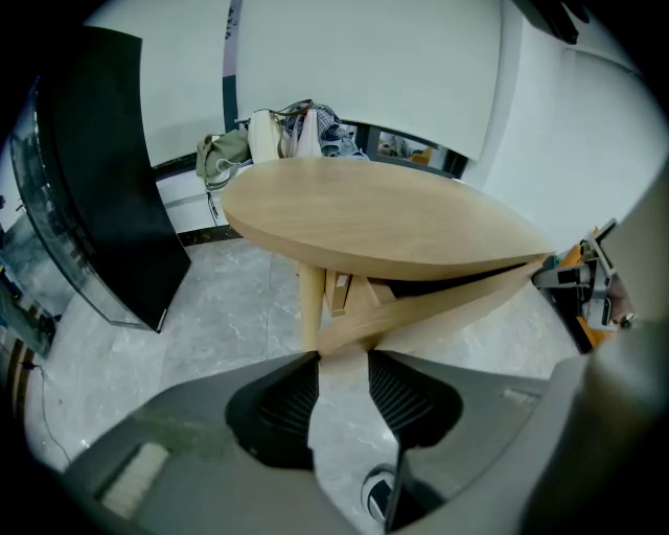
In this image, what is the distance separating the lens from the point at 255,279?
62.9 cm

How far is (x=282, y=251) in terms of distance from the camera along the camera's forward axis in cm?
9.3

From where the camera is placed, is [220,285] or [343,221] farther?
[220,285]

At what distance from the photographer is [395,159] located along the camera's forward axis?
37.62 inches

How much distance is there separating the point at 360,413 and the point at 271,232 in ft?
1.587

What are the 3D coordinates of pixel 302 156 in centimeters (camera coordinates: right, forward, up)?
(-14.2, 58.2, 49.0)

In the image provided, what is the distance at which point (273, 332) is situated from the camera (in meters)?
0.474

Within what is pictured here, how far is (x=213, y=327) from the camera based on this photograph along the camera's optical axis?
0.455 meters

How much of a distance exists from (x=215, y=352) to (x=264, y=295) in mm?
269

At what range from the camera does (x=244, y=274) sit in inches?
25.34

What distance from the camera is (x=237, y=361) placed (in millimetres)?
393

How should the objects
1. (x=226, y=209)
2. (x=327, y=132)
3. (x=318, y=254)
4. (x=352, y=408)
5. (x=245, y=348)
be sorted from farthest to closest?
(x=327, y=132) > (x=245, y=348) > (x=352, y=408) > (x=226, y=209) > (x=318, y=254)

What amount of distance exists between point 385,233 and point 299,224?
63 millimetres

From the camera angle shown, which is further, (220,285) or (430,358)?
(220,285)

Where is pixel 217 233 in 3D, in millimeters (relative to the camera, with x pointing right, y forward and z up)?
(-681, 774, 211)

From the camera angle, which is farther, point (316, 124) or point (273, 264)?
point (273, 264)

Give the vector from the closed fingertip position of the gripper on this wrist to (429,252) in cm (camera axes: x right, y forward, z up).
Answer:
(6.0, -0.5, 6.6)

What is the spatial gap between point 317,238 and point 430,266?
0.068 metres

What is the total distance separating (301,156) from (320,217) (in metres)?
0.672

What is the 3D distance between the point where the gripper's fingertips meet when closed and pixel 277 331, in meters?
0.444

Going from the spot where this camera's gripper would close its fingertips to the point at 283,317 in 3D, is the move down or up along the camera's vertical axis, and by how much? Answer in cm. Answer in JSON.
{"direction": "down", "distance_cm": 11.2}

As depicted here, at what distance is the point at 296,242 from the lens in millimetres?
87

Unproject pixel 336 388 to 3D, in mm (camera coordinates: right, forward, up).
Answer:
(1, 375, -330)

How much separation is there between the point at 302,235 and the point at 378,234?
55 millimetres

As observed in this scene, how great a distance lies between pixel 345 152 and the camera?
2.177 ft

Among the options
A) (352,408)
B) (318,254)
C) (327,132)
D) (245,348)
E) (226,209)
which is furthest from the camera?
(327,132)

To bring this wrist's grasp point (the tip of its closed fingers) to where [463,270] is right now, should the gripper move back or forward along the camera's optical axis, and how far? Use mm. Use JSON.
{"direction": "back", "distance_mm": 20}
